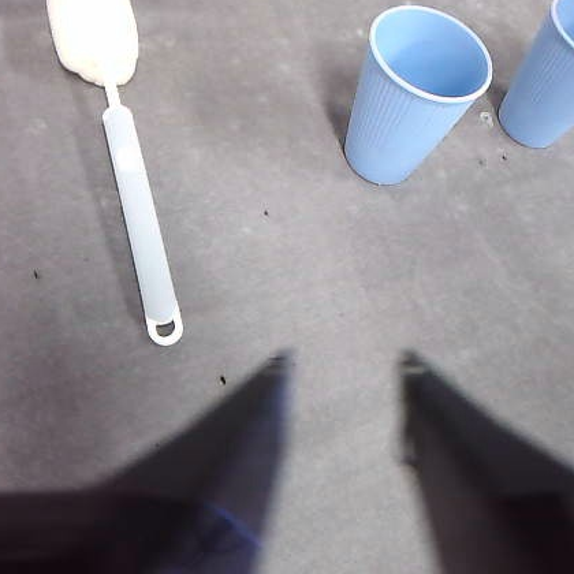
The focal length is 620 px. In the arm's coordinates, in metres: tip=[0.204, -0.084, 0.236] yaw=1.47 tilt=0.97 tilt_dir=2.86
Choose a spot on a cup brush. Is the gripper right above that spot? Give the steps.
Cup brush: pixel (122, 151)
Spot straight below the gripper: (231, 544)
Error right in the picture ~ -0.093 m
Error up in the picture ~ 0.219 m
Picture right, in the arm's axes = (cos(yaw), sin(yaw)) = (cos(1.47), sin(1.47)) = (0.101, 0.995)
Picture up, in the arm's axes = (-sin(yaw), cos(yaw)) = (-0.995, 0.101)
Move = error right * picture right + error up * picture up = -0.093 * (0.101, 0.995) + 0.219 * (-0.995, 0.101) = (-0.227, -0.070) m
Goal = tip + move = (0.204, -0.084) + (-0.227, -0.070) = (-0.023, -0.154) m
Length of the move = sqrt((-0.227)**2 + (-0.070)**2) = 0.238 m
Lined up (within 0.02 m)? 0.238 >= 0.02, so no
